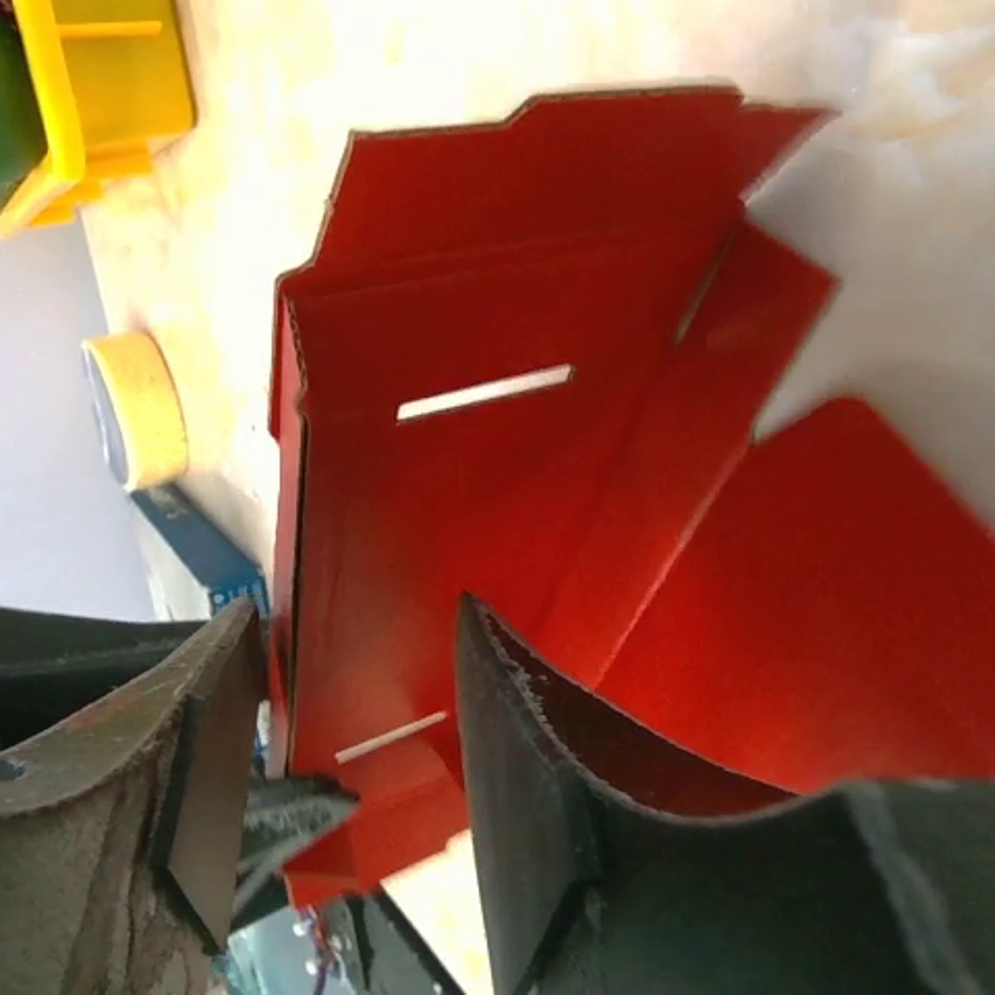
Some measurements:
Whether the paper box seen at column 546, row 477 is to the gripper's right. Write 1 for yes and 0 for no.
1

